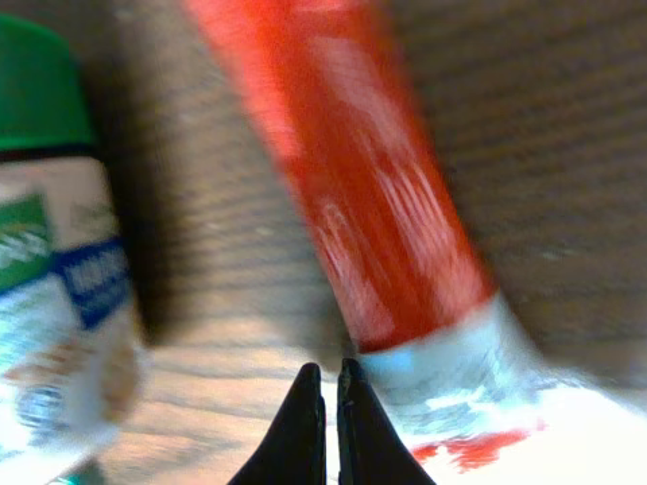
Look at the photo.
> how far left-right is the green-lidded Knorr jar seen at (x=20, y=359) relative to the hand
5.1 cm left
